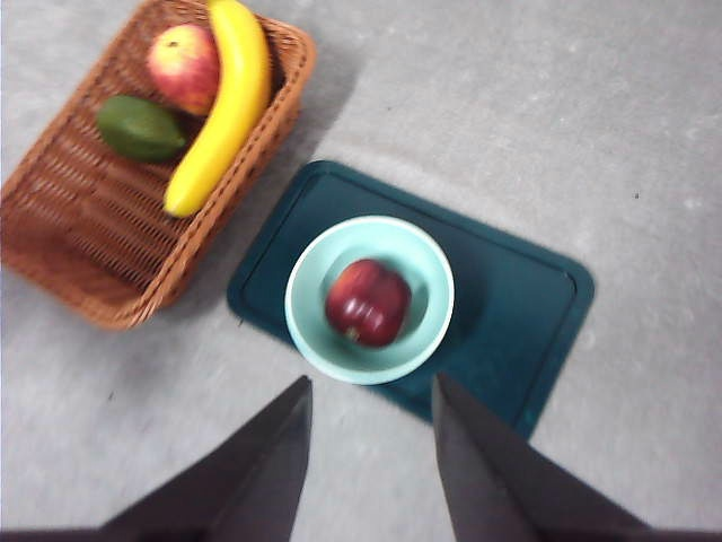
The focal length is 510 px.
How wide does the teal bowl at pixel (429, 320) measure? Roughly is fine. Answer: 12 cm
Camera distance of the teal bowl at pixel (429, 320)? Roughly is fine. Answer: 37 cm.
